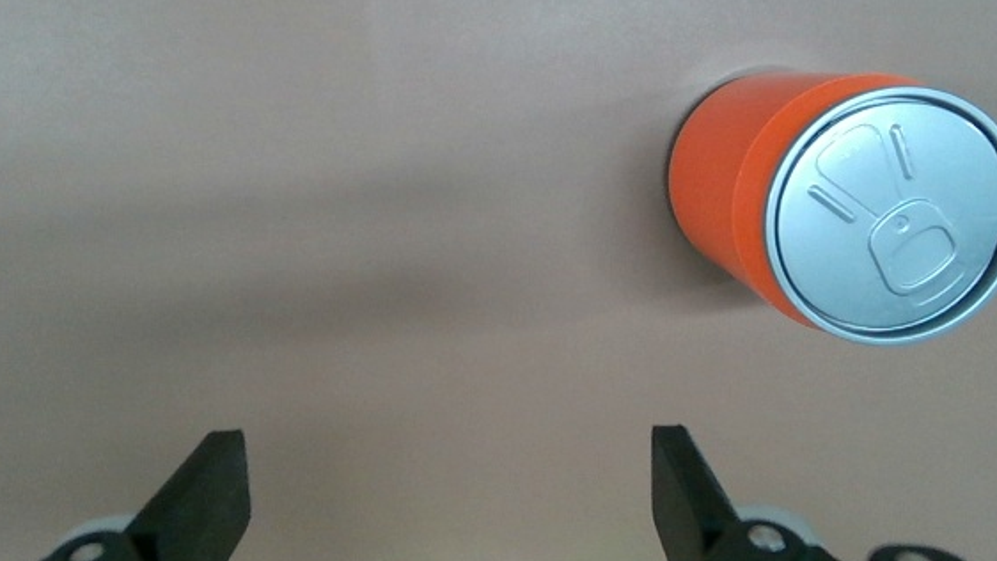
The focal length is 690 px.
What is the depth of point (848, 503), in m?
0.683
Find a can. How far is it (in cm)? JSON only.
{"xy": [859, 197], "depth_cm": 42.2}
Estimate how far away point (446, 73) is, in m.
0.609
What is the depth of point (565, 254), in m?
0.638
